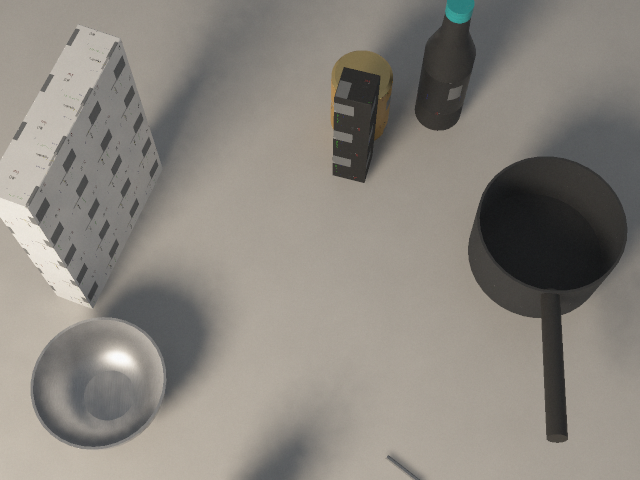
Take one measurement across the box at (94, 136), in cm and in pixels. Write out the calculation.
True span: about 23.1 cm
Opposite edges: (33, 261), (129, 68)
Span in pixels = sqrt((129 - 33)^2 + (261 - 68)^2) = 216 px
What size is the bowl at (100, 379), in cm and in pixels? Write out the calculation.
True span: about 14.8 cm
Opposite edges: (68, 444), (129, 322)
Span in pixels = sqrt((129 - 68)^2 + (444 - 322)^2) = 136 px
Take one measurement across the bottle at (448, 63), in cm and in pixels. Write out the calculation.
True span: about 5.7 cm
Opposite edges: (423, 59), (472, 68)
Span in pixels = sqrt((472 - 423)^2 + (68 - 59)^2) = 50 px
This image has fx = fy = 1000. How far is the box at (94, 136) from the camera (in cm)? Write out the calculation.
Distance = focal length * true span / span in pixels = 1000 * 23.1 / 216 = 106.9 cm
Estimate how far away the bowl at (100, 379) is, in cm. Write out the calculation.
Distance = focal length * true span / span in pixels = 1000 * 14.8 / 136 = 108.8 cm
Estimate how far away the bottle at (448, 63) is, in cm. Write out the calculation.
Distance = focal length * true span / span in pixels = 1000 * 5.7 / 50 = 114.0 cm
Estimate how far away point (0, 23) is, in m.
1.35
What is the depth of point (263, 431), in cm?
113.4
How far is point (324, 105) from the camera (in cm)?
130.0
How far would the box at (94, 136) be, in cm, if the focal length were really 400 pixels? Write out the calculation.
Distance = focal length * true span / span in pixels = 400 * 23.1 / 216 = 42.8 cm
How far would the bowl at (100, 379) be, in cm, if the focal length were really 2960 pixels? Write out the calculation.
Distance = focal length * true span / span in pixels = 2960 * 14.8 / 136 = 322.1 cm
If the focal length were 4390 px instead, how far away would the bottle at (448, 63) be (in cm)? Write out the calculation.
Distance = focal length * true span / span in pixels = 4390 * 5.7 / 50 = 500.5 cm
